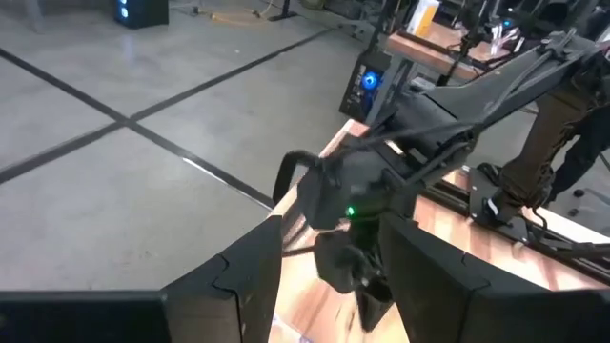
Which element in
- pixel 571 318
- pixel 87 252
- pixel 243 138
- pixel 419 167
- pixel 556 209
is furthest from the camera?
pixel 556 209

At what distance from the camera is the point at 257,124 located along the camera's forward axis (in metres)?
2.266

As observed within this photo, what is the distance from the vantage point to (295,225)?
53.6 centimetres

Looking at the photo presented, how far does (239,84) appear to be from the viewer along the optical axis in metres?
2.648

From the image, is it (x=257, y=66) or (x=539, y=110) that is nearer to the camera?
(x=539, y=110)

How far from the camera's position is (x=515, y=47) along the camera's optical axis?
1.973m

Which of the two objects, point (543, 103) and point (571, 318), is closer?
point (571, 318)

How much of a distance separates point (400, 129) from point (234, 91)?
7.922ft

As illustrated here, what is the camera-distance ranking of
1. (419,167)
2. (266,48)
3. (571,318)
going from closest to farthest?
(571,318) → (419,167) → (266,48)

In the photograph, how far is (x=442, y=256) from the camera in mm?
74

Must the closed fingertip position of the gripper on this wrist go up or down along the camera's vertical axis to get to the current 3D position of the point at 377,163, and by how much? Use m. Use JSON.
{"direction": "up", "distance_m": 0.029}

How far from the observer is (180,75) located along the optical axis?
2515 mm

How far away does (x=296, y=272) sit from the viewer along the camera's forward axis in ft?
1.530

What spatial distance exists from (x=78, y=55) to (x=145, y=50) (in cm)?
50.2

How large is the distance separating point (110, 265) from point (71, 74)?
1.657 metres

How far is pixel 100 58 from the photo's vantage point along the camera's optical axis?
2.408 m

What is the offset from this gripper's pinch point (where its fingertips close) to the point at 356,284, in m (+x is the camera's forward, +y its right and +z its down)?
(0.189, 0.038, 0.088)

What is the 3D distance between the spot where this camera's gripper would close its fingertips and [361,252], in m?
0.194

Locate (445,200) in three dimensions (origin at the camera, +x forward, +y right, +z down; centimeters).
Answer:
(68.2, 30.8, 5.8)

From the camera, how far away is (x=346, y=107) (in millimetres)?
2620

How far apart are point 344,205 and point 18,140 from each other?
6.724 ft

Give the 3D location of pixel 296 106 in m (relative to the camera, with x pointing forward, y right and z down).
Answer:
(2.600, -0.084, -0.573)

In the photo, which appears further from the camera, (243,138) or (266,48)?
(266,48)

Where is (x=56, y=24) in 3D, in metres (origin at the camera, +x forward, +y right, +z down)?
(2.642, -2.165, -1.299)

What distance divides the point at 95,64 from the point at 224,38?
1.375m

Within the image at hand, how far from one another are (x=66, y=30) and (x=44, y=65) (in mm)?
662

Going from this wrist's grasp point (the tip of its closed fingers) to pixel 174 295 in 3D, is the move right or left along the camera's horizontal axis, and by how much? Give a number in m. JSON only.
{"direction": "left", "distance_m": 0.026}
